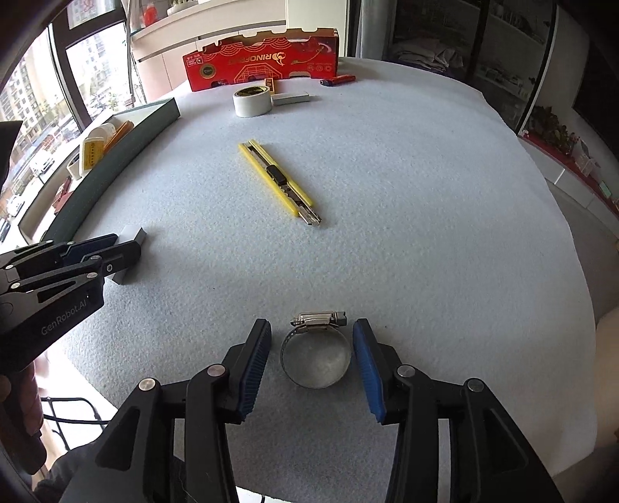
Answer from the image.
depth of the spot at pixel (347, 163)
19.7 cm
Depth to the spot at pixel (250, 420), please.
10.1 cm
What distance separates the hose clamp from the camera?
11.8 cm
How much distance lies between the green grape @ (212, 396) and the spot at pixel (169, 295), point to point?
not in this picture
